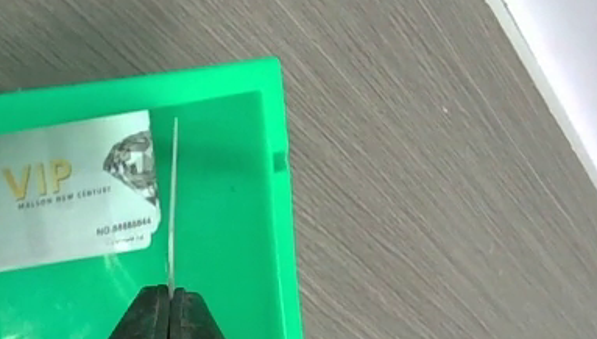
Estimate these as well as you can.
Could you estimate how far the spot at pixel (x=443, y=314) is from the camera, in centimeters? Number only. 44.4
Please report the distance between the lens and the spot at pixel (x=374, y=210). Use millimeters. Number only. 390
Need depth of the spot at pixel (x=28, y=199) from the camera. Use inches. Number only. 9.4
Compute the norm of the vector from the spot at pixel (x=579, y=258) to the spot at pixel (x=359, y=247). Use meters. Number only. 0.246
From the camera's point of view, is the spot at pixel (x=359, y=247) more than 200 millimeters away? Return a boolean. True
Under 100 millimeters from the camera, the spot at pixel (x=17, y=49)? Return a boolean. False
